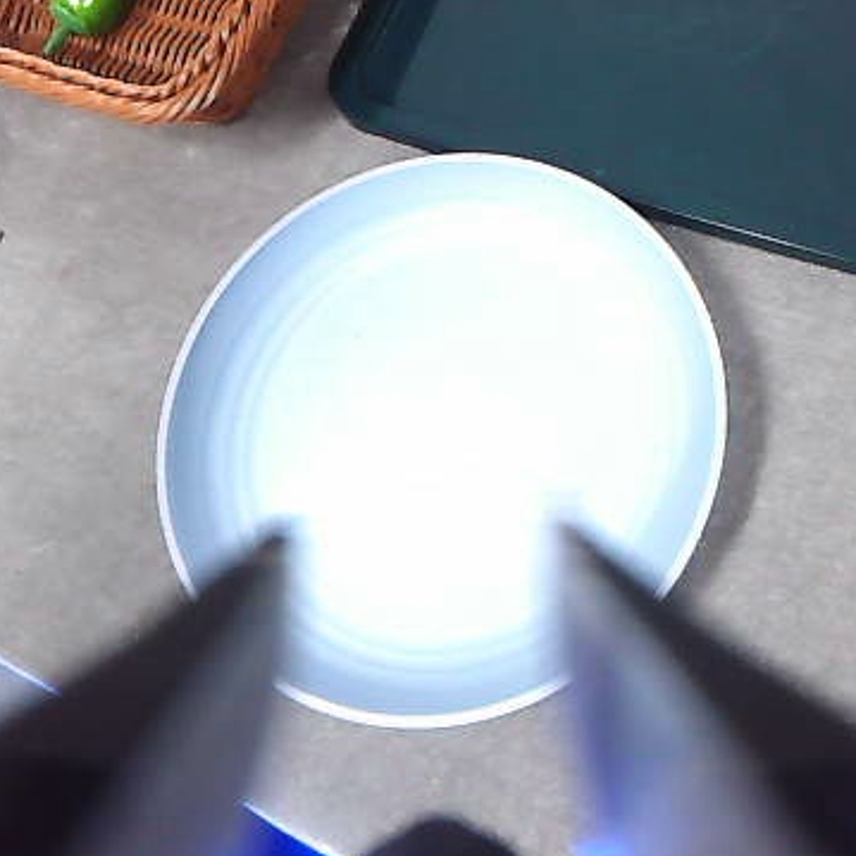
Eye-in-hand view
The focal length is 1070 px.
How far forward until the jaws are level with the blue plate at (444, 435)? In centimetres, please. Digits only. 23.7
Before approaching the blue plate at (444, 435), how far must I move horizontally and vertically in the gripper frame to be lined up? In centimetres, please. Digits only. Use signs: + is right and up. [0.7, -9.8]
